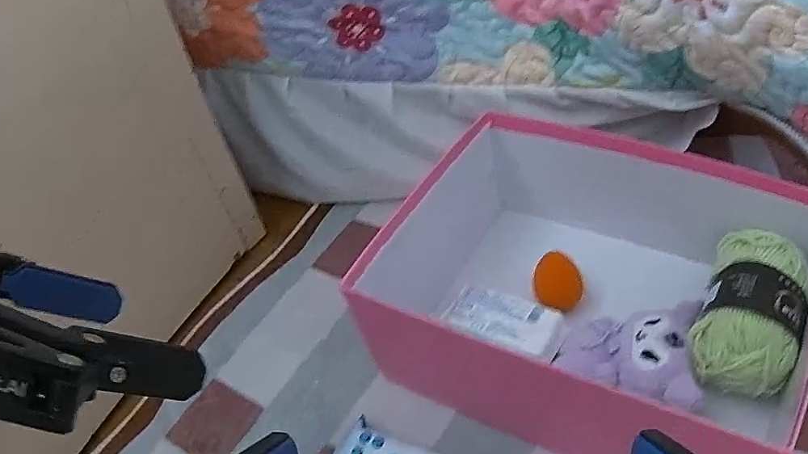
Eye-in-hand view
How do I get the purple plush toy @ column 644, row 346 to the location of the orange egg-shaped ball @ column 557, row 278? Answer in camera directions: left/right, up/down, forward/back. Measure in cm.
5.1 cm left, 4.8 cm up and 5.2 cm forward
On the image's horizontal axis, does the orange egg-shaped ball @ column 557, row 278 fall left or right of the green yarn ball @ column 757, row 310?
Left
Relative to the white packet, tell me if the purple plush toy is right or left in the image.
Right
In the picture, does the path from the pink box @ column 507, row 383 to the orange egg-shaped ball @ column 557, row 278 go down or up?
Up
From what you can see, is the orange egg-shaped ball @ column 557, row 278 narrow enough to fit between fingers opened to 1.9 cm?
No
